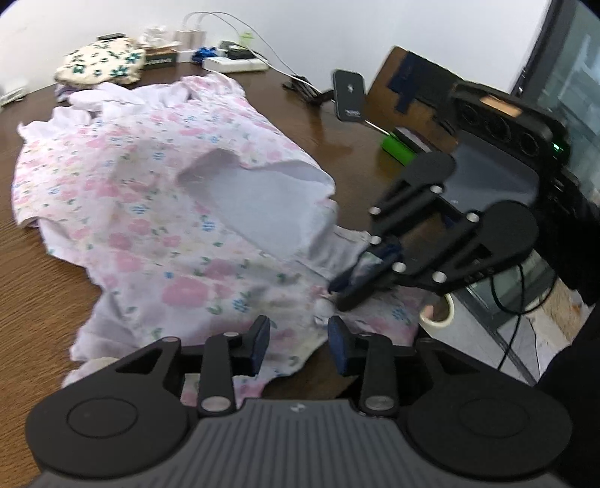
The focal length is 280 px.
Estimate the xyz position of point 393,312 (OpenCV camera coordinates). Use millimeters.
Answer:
(70, 47, 205)

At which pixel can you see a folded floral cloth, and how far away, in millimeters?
[101,62], 317 millimeters

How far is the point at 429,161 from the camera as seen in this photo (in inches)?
8.33

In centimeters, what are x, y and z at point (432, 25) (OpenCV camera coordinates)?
(54.7, -94.7, 79.6)

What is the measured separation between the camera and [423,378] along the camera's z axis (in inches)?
2.93

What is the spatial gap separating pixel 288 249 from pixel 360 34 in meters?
1.10

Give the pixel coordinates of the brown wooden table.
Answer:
(33, 292)

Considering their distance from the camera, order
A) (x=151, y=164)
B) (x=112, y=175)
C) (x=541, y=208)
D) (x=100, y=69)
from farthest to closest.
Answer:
(x=100, y=69), (x=151, y=164), (x=112, y=175), (x=541, y=208)

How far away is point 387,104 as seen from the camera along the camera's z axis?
0.85 m

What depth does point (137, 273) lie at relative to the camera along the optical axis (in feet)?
0.47

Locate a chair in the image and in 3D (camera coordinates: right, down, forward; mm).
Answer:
[404,89], at (348, -546, 795)

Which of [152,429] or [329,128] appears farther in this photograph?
[329,128]

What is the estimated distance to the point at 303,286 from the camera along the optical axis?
0.20 metres

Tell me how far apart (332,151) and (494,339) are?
134.8 centimetres

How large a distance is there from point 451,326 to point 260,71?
122.4 cm

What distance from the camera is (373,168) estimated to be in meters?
0.37

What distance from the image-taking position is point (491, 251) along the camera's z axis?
14.4 centimetres

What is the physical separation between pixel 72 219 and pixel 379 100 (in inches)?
38.39

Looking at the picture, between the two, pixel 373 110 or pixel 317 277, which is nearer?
pixel 317 277

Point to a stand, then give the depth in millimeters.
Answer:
(351,95), 392 millimeters

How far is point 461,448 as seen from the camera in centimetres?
3.7

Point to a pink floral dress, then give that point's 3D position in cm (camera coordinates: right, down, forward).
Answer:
[150,195], at (-13.1, -4.8, 21.5)
